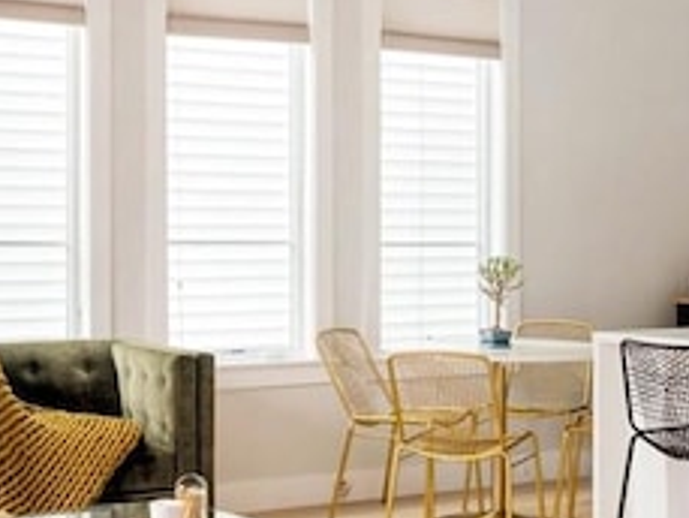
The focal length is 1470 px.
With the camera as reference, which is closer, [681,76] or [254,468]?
[254,468]

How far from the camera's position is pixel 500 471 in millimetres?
5692

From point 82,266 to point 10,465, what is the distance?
153 cm

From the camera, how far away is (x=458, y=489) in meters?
7.03

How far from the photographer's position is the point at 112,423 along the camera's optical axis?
5.18 metres

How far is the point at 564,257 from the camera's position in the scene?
7.48m

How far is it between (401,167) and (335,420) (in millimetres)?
1253

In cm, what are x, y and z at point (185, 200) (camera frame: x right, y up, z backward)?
(-69, 25, -642)

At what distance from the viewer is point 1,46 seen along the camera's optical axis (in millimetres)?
6030

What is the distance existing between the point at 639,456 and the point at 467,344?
2.33 metres

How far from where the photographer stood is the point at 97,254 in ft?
20.1

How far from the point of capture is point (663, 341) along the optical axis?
450 cm

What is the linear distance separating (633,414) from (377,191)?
8.35 feet

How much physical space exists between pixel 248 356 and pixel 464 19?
6.50 ft

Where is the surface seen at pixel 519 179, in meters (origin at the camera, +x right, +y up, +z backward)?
(0.87, 0.40, -7.31)

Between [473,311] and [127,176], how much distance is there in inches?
77.6

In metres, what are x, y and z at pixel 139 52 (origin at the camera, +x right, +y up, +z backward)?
(-0.86, 0.87, -6.25)

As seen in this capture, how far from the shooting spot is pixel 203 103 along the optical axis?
21.2ft

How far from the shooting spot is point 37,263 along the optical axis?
6.10m

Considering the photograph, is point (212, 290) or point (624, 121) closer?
point (212, 290)

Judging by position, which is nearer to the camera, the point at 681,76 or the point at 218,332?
the point at 218,332
